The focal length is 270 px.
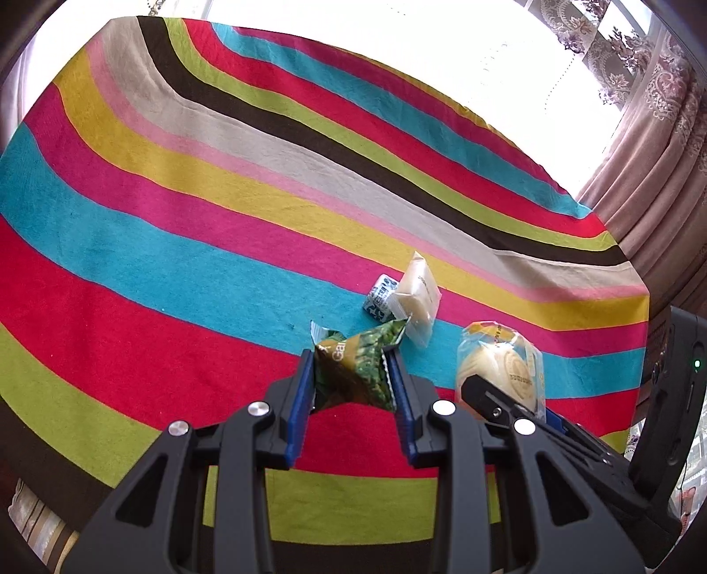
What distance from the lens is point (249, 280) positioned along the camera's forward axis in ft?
0.58

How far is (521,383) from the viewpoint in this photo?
0.470ft

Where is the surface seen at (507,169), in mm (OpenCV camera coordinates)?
(298, -236, 427)

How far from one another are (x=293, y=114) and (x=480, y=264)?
31.3 cm

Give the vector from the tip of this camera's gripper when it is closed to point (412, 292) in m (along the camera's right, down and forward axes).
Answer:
(0.040, -0.034, 0.051)

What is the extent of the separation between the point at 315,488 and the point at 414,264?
0.17m

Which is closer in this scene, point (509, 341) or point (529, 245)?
point (509, 341)

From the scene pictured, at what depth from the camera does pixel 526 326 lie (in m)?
0.29

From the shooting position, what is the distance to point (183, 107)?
213mm

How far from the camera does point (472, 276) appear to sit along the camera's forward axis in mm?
299

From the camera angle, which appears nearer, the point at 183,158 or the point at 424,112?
the point at 183,158

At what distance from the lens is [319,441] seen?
130mm

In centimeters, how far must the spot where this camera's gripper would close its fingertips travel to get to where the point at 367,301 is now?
7.2

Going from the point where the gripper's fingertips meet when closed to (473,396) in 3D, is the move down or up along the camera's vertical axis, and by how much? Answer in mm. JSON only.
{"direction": "down", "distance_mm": 27}

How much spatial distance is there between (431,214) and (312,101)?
0.767 feet

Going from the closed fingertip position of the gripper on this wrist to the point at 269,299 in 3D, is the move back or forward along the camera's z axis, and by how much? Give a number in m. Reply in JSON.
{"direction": "forward", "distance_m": 0.043}

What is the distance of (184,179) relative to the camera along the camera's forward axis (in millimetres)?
196

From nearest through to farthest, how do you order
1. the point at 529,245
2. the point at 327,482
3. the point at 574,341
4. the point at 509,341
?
1. the point at 327,482
2. the point at 509,341
3. the point at 574,341
4. the point at 529,245

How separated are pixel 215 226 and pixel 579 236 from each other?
597mm

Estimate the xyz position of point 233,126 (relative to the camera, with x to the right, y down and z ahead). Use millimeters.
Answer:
(-136, -187, 246)

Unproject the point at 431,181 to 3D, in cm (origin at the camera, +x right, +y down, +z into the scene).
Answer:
(11.8, -16.5, 37.4)

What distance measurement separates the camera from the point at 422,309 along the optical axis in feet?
0.59

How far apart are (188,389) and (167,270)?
8.3 cm

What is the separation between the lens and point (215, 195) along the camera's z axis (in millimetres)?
205

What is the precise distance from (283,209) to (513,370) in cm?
22.1

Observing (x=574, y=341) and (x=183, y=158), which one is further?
(x=574, y=341)

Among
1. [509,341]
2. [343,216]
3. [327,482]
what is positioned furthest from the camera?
[343,216]
